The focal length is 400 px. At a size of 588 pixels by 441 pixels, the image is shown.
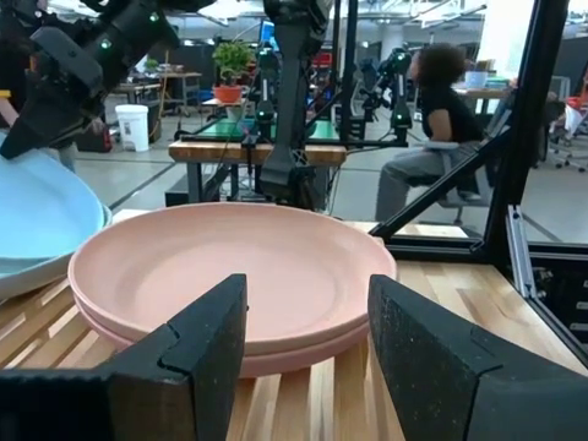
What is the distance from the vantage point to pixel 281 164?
663mm

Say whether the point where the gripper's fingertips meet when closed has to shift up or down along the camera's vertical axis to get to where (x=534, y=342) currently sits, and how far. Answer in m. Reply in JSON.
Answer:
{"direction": "down", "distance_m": 0.139}

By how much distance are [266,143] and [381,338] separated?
174.5 centimetres

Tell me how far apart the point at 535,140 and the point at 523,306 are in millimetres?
265

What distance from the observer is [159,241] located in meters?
0.266

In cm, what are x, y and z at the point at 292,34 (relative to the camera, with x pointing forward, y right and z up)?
(61.0, -0.3, 28.5)

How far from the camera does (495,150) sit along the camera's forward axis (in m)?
0.667

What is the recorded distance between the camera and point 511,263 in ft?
2.245

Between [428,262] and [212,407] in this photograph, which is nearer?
[212,407]

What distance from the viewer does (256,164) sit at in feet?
5.772

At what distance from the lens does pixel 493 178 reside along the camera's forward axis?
0.715 metres

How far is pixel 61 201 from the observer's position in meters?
0.349

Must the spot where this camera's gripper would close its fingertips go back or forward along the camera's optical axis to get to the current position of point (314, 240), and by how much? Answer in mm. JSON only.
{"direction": "forward", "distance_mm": 178}

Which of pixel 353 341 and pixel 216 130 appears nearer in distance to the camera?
pixel 353 341

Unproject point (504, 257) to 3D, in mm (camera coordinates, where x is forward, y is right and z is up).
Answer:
(714, 371, -66)

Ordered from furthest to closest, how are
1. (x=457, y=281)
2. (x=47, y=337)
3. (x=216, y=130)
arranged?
(x=216, y=130) > (x=457, y=281) > (x=47, y=337)

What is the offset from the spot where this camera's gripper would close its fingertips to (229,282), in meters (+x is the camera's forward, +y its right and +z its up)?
(-0.013, -0.021, 0.005)

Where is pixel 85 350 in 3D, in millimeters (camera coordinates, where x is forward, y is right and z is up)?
(217, -118, -74)

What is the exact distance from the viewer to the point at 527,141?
64.9 centimetres

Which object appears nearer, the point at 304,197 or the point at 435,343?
the point at 435,343

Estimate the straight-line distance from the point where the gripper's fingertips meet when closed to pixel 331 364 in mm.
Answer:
122

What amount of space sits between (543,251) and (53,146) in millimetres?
799

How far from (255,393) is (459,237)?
0.725m

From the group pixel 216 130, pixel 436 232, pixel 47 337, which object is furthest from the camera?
pixel 216 130

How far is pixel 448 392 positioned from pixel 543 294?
796mm

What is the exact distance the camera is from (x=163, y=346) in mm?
64

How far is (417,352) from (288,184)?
0.579 m
